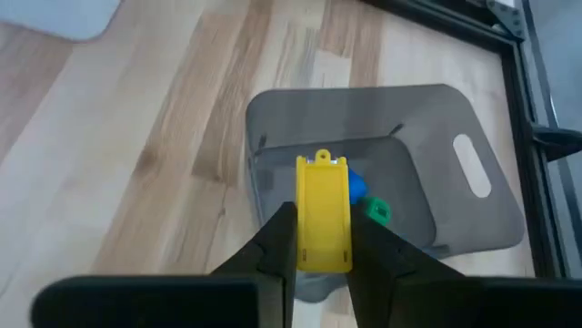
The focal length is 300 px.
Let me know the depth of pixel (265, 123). 23.4 cm
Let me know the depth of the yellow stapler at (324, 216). 9.2 cm
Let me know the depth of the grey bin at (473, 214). 24.5 cm
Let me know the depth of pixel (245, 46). 31.6 cm
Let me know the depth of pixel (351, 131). 29.4 cm
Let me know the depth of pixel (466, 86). 38.4 cm
